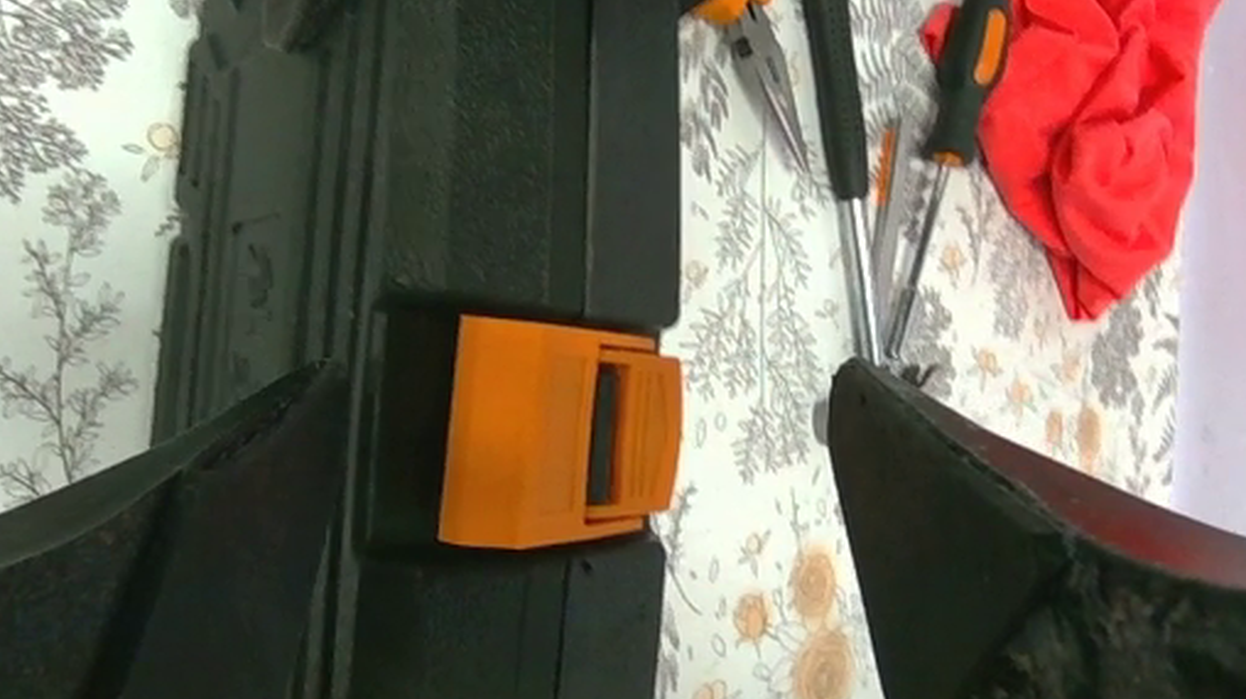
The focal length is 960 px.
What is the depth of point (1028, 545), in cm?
7.9
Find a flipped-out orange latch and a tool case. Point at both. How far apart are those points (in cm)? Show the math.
Flipped-out orange latch: pixel (562, 452), depth ~ 16.4 cm
Tool case: pixel (410, 177), depth ~ 16.1 cm
Offset across the image ~ 5.3 cm
Depth offset = 16.4 - 16.1 = 0.3 cm
Straight-line distance = sqrt(offset across the image**2 + depth offset**2) = sqrt(5.3**2 + 0.3**2) = 5.3 cm
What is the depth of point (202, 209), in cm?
23.7
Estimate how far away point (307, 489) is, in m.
0.13
